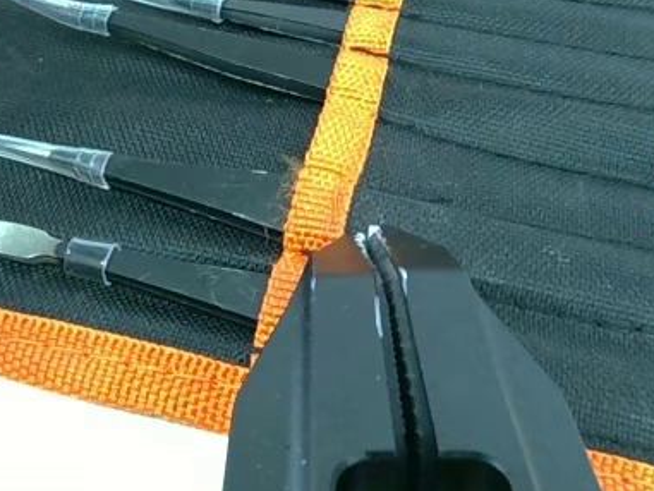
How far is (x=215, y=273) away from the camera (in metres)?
0.107

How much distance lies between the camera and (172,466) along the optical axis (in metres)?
0.097

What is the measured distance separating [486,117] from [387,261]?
5.3 cm

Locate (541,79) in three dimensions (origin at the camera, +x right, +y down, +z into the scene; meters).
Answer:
(0.041, -0.032, 0.130)

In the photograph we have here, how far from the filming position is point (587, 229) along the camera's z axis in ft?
0.376

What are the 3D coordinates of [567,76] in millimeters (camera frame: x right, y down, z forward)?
(47, -33, 131)

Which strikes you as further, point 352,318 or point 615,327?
point 615,327

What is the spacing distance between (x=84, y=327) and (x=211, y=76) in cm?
5.5

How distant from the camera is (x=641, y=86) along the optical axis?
5.10 inches

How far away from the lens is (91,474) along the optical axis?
0.316 ft

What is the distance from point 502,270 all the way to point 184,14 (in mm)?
86

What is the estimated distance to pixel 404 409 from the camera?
65mm

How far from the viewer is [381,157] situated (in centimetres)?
12.0

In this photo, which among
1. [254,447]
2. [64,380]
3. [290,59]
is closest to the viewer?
[254,447]

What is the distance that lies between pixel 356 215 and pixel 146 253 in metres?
0.035

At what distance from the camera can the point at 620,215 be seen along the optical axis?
0.116 m

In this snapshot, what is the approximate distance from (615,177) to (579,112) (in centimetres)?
1.5

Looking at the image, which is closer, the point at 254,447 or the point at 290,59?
the point at 254,447

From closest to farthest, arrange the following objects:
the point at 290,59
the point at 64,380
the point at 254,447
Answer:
the point at 254,447 → the point at 64,380 → the point at 290,59

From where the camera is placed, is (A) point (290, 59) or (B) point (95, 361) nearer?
(B) point (95, 361)

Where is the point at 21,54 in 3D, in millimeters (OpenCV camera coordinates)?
(-63, -39, 134)

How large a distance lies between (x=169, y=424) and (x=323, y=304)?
4.1cm

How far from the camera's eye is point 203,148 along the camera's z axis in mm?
120
